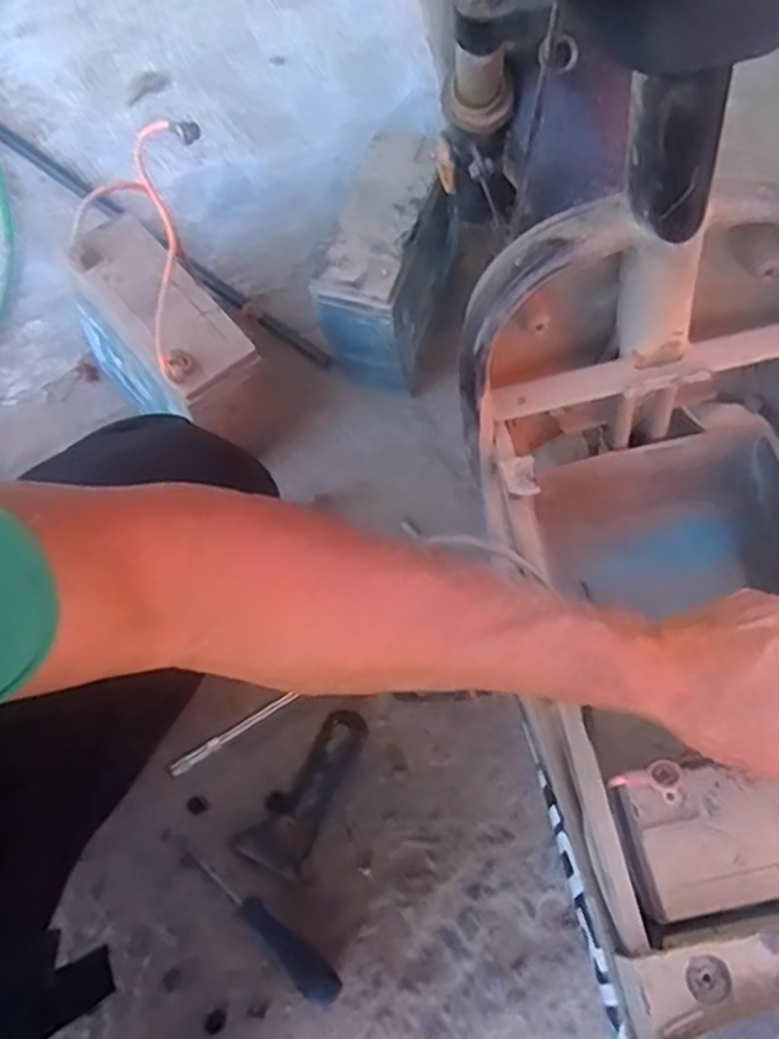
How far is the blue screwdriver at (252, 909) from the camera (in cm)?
64.5
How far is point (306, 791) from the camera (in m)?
0.660
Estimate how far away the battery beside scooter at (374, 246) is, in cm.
76.8
